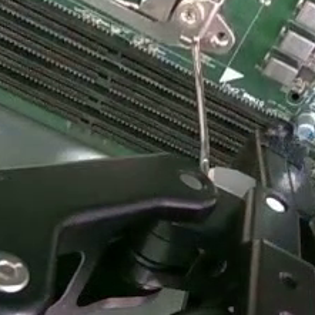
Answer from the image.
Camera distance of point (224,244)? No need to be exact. ~11 centimeters
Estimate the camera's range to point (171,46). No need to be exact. ~19 centimeters
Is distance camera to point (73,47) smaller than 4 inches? No
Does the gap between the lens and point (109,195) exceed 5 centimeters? Yes
